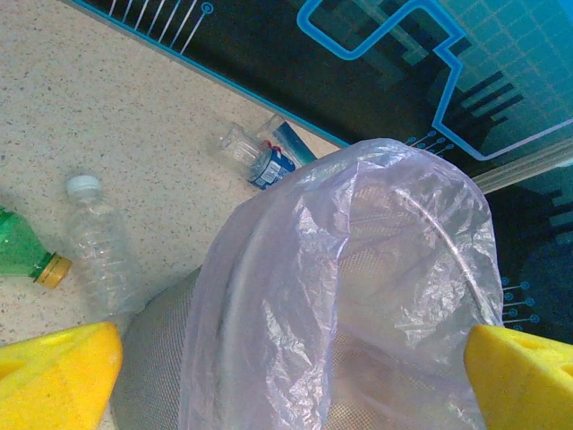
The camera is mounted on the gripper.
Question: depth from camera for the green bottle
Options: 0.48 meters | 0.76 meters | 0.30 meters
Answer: 0.30 meters

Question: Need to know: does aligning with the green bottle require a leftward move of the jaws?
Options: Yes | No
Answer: Yes

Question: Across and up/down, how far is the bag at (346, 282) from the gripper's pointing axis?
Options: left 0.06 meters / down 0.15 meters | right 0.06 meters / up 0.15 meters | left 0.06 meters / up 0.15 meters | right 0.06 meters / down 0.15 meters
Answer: right 0.06 meters / down 0.15 meters

